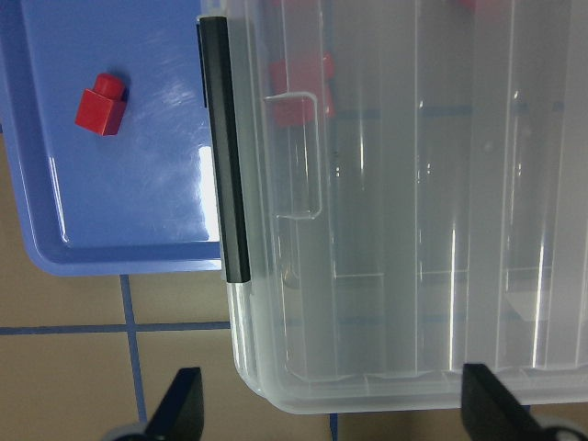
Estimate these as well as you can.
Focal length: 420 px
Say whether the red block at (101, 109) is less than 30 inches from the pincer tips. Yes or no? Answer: yes
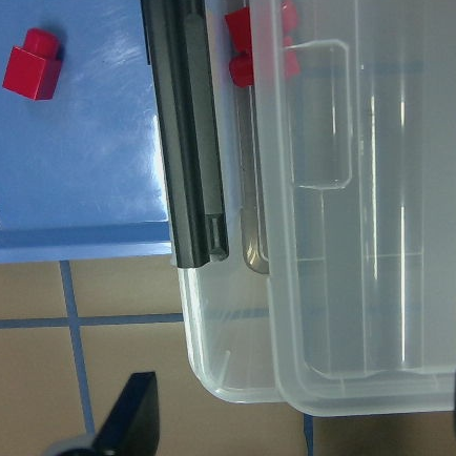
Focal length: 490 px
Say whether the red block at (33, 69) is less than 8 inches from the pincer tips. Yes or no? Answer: no
